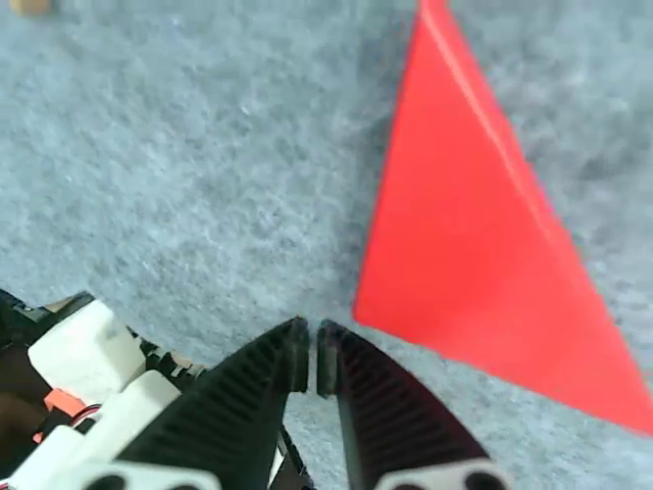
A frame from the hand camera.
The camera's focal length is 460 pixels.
Give me the range from the camera to the carpet @ [154, 153].
Answer:
11.1 centimetres.
Camera distance of the surface at [251, 351]?
Answer:
10.5 centimetres.
Seen from the camera, which is farther off, the surface at [68, 237] or the surface at [354, 102]?
Answer:
The surface at [68, 237].
Can you tell me whether the surface at [93, 45] or the surface at [30, 246] is closer to the camera?
Answer:
The surface at [93, 45].
What is the distance between the camera and the red triangle @ [480, 277]?
Answer:
9.5 centimetres.
Along the viewing direction, how far away is the surface at [397, 345]?
Answer:
12.2 centimetres.
Camera-to-surface at [414, 192] range?
Answer:
8.8 centimetres.
